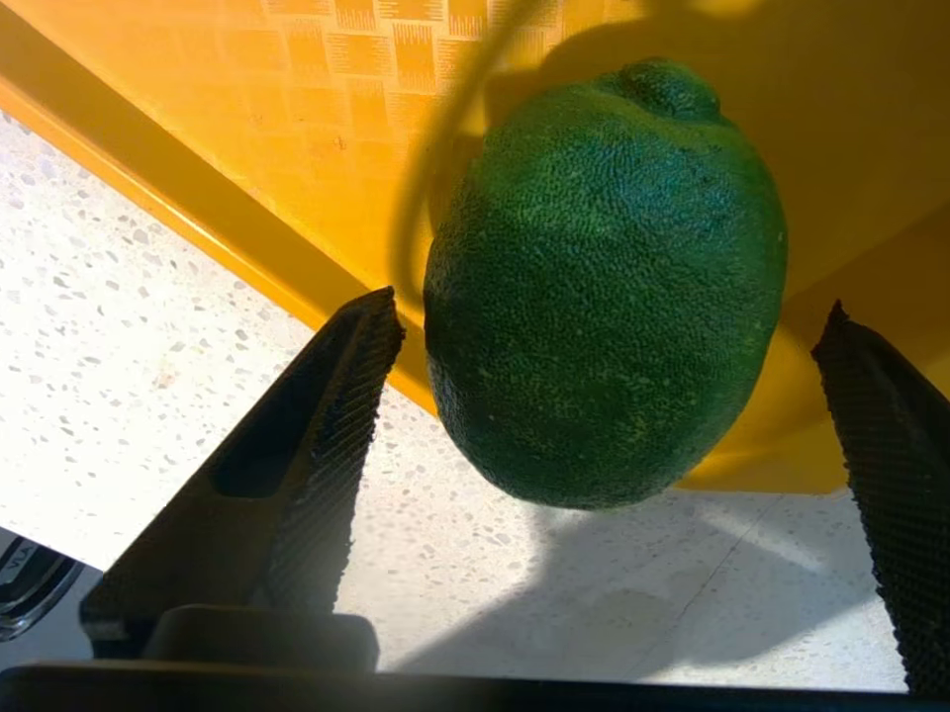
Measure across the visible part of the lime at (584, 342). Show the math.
True size ≈ 7.5 cm
Edges: (531, 501), (677, 65)
Apparent size = sqrt((677 - 531)^2 + (501 - 65)^2) = 460 px
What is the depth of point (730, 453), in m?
0.158
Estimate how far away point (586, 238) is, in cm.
8.6
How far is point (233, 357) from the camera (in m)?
0.179
